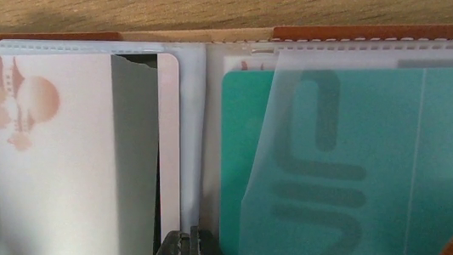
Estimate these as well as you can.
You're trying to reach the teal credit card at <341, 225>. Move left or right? Right
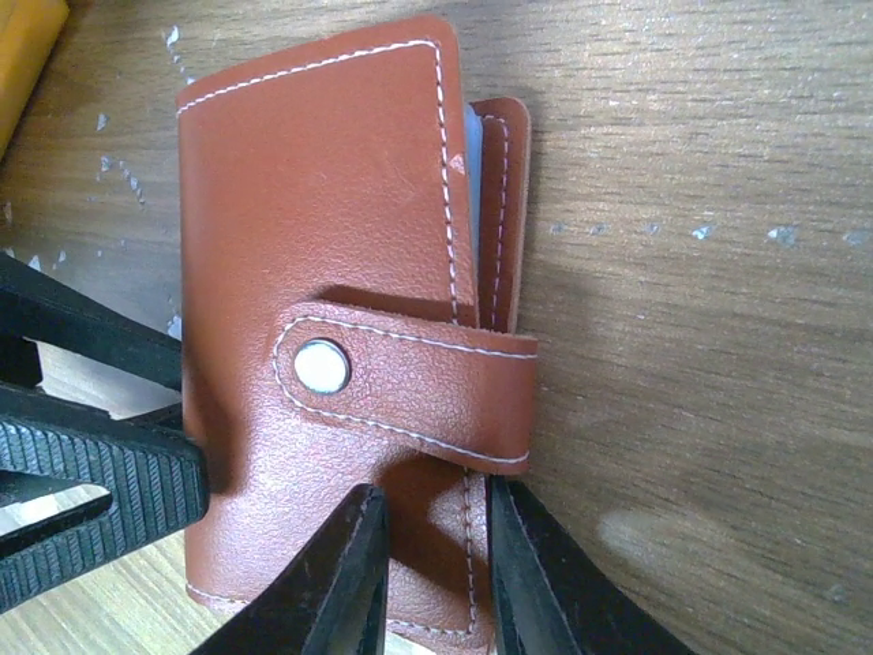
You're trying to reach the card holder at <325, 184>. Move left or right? Left
